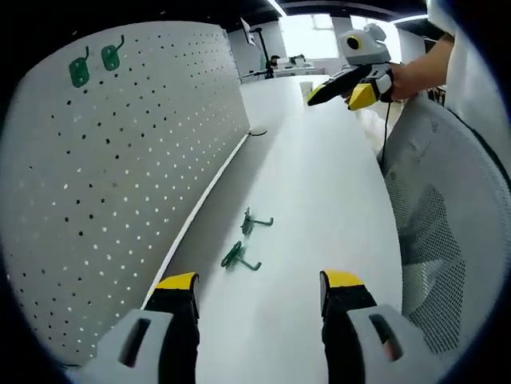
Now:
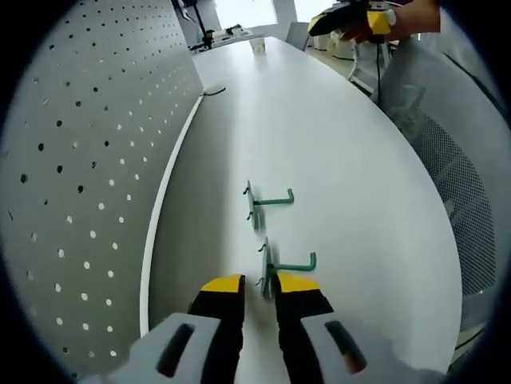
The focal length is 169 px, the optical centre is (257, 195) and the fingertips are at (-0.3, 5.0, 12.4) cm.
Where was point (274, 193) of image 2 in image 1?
[263, 217]
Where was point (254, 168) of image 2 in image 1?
[260, 198]
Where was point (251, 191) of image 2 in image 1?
[248, 213]
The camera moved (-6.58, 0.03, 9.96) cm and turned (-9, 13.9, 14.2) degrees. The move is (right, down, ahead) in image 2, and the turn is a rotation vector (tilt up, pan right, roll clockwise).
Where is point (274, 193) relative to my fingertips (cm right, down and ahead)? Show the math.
In image 1: (263, 217)
Lens distortion: small
With the camera's turn undone = (263, 217) rotated by (9, -13.9, -14.2) degrees = (224, 194)
Shift in x = 224 − 274 = -50 px
Pixels from centre = 224 − 257 = -33 px
Depth = (focal length × move right − pixels from centre × move ahead) ÷ shift = (169 × (-6.58) − (-33) × 9.96) ÷ (-50) = (-1112.02 − (-328.68)) ÷ (-50) = -783.34 ÷ (-50) = 15.7 cm
Right of the camera = (x − centre x) × depth ÷ focal length = (274 − 257) × 15.7 ÷ 169 = 1.6 cm
Down from the camera = (y − centre y) × depth ÷ focal length = (193 − 195) × 15.7 ÷ 169 = -0.2 cm
From the fingertips = (right, down, depth) − fingertips = (1.6, -0.2, 15.7) − (-0.3, 5.0, 12.4) = (1.9, -5.2, 3.3) cm
Would the fingertips close on that exact spot? no
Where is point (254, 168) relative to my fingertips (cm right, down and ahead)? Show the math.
In image 1: (260, 198)
Lens distortion: small
With the camera's turn undone = (260, 198) rotated by (9, -13.9, -14.2) degrees = (216, 176)
Shift in x = 216 − 254 = -38 px
Pixels from centre = 216 − 257 = -41 px
Depth = (focal length × move right − pixels from centre × move ahead) ÷ shift = (169 × (-6.58) − (-41) × 9.96) ÷ (-38) = (-1112.02 − (-408.36)) ÷ (-38) = -703.66 ÷ (-38) = 18.5 cm
Right of the camera = (x − centre x) × depth ÷ focal length = (254 − 257) × 18.5 ÷ 169 = -0.3 cm
Down from the camera = (y − centre y) × depth ÷ focal length = (168 − 195) × 18.5 ÷ 169 = -3.0 cm
From the fingertips = (right, down, depth) − fingertips = (-0.3, -3.0, 18.5) − (-0.3, 5.0, 12.4) = (0.0, -8.0, 6.1) cm
Would the fingertips close on that exact spot? no
